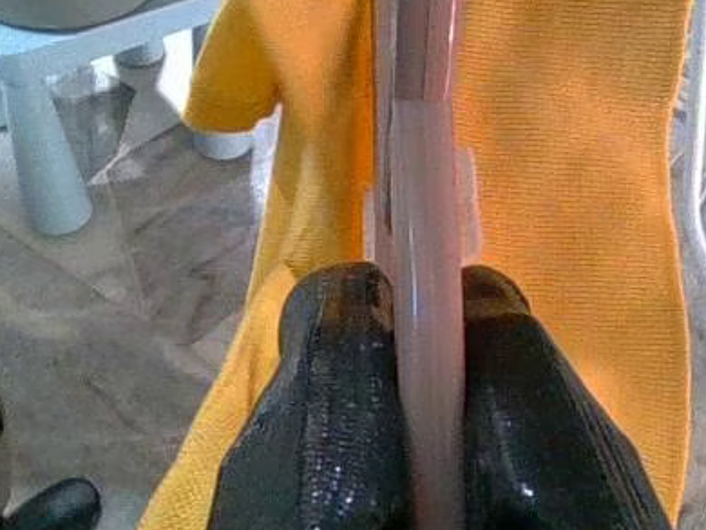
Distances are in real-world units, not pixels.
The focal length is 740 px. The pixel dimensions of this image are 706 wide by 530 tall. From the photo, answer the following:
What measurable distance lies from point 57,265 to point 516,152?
94.2 cm

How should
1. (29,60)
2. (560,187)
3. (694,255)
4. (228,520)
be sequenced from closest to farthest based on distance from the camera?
1. (228,520)
2. (560,187)
3. (29,60)
4. (694,255)

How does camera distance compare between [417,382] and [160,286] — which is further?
[160,286]

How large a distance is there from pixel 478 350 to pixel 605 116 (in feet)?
0.254

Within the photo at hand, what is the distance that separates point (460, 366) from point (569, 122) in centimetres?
7.7

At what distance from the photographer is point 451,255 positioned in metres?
0.070

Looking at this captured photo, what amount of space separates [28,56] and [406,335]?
2.826 feet

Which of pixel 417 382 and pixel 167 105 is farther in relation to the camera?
pixel 167 105

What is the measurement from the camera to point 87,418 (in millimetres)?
868

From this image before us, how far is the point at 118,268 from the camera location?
3.233 ft

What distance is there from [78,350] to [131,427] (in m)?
0.123

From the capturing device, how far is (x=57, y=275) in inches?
38.15

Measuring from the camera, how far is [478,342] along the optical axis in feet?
0.229

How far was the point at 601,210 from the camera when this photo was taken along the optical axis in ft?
0.422

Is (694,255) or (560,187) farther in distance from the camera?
(694,255)

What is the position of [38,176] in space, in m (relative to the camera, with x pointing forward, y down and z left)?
(0.934, -0.109, 0.386)

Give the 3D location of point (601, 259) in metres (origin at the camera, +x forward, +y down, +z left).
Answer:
(0.127, -0.001, -0.044)

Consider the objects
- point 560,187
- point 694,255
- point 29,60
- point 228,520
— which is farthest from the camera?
point 694,255

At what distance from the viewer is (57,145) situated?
92.5 centimetres

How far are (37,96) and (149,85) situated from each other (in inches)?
12.72

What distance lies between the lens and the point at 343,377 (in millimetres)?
64

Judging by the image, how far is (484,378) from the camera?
66 mm

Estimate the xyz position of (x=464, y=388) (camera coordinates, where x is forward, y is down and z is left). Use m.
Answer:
(0.067, 0.011, -0.010)
